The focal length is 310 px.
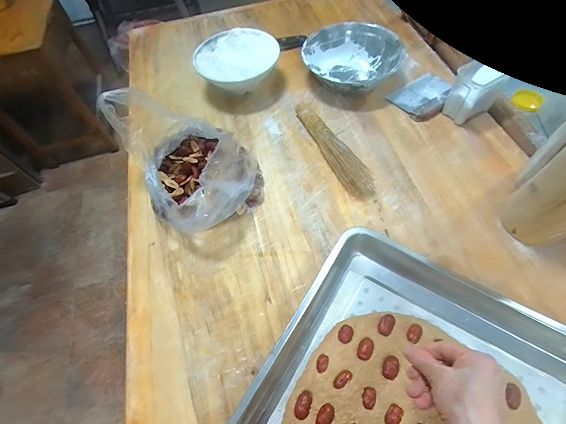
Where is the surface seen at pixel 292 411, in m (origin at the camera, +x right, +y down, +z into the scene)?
(0.013, 0.263, 0.410)

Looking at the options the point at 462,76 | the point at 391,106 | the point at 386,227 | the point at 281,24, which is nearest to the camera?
the point at 386,227

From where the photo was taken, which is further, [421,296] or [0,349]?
[0,349]

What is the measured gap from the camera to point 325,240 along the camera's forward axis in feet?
1.817

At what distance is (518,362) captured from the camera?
44.1 centimetres

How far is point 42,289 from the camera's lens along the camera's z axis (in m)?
1.526

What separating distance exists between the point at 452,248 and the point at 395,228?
0.325 feet

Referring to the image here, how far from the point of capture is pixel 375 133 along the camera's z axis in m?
0.680

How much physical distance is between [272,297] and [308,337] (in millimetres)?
84

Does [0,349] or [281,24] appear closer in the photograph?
[281,24]

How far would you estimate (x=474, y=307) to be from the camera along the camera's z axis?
0.483 metres

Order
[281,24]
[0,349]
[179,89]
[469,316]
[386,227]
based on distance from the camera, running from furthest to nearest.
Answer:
[0,349], [281,24], [179,89], [386,227], [469,316]

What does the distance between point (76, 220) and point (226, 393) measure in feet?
5.467

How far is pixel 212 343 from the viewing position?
19.01 inches

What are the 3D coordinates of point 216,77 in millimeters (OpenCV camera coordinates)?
(-146, -298, 689)

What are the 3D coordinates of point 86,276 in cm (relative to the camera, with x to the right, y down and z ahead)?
(-97.8, 32.1, 154.7)

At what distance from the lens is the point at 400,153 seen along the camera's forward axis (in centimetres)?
64.9

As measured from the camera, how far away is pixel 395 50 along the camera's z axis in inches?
28.99

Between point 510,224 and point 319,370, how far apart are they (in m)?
0.402

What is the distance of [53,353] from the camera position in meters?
1.375

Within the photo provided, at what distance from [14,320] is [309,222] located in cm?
163.5

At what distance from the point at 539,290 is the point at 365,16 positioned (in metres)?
0.841

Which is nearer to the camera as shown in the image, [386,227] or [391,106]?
[386,227]
